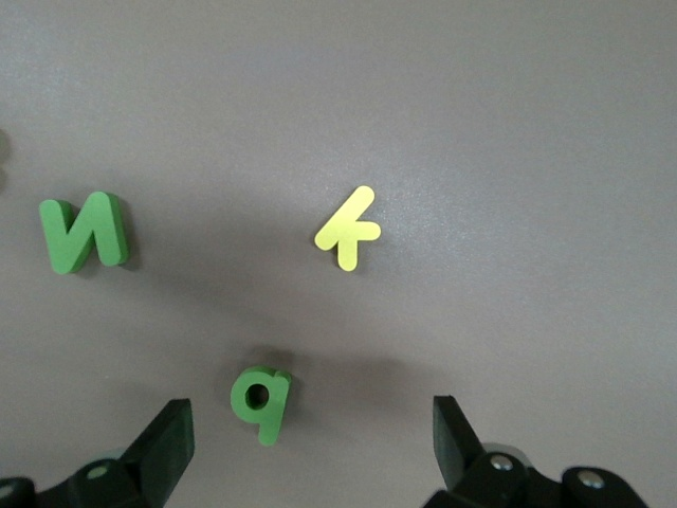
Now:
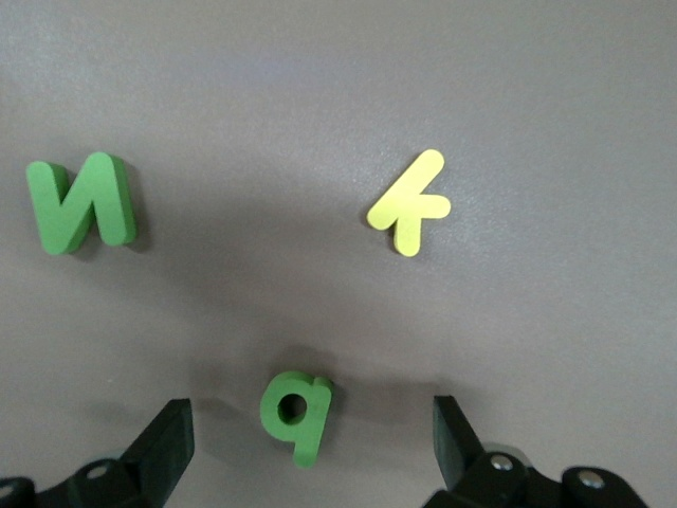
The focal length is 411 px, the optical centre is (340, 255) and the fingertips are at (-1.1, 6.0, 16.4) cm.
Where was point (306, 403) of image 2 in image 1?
[268, 392]
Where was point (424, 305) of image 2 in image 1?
[364, 310]
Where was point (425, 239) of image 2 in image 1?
[363, 256]
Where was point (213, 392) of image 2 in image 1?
[192, 383]
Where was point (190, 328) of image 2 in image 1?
[174, 332]
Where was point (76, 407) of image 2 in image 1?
[78, 399]
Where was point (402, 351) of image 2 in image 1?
[348, 346]
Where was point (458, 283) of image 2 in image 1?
[391, 291]
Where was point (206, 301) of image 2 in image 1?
[186, 309]
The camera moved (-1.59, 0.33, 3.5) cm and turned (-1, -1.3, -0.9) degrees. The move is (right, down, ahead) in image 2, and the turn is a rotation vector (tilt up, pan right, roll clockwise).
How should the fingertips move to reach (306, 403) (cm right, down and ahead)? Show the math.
In image 1: (268, 392)
Lens distortion: small
Corrected for the turn = (268, 392) rotated by (1, 1.3, 0.9) degrees = (276, 383)
Parallax in x = 276 - 306 = -30 px
Pixels from centre = 276 - 340 = -64 px
Depth = (focal length × move right - pixels from centre × move ahead) / parallax = (411 × (-1.59) - (-64) × 3.5) / (-30) = (-653.49 - (-224)) / (-30) = -429.49 / (-30) = 14.3 cm
Right of the camera = (x - centre x) × depth / focal length = (306 - 340) × 14.3 / 411 = -1.2 cm
Down from the camera = (y - centre y) × depth / focal length = (403 - 255) × 14.3 / 411 = 5.1 cm
From the fingertips = (right, down, depth) - fingertips = (-1.2, 5.1, 14.3) - (-1.1, 6.0, 16.4) = (-0.1, -0.9, -2.1) cm
Would the fingertips close on that exact spot? maybe
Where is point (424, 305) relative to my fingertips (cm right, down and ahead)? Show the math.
In image 1: (364, 310)
Lens distortion: small
Corrected for the turn = (364, 310) rotated by (1, 1.3, 0.9) degrees = (372, 303)
Parallax in x = 372 - 424 = -52 px
Pixels from centre = 372 - 340 = 32 px
Depth = (focal length × move right - pixels from centre × move ahead) / parallax = (411 × (-1.59) - 32 × 3.5) / (-52) = (-653.49 - 112) / (-52) = -765.49 / (-52) = 14.7 cm
Right of the camera = (x - centre x) × depth / focal length = (424 - 340) × 14.7 / 411 = 3.0 cm
Down from the camera = (y - centre y) × depth / focal length = (305 - 255) × 14.7 / 411 = 1.8 cm
From the fingertips = (right, down, depth) - fingertips = (3.0, 1.8, 14.7) - (-1.1, 6.0, 16.4) = (4.1, -4.2, -1.7) cm
Would the fingertips close on that exact spot? no
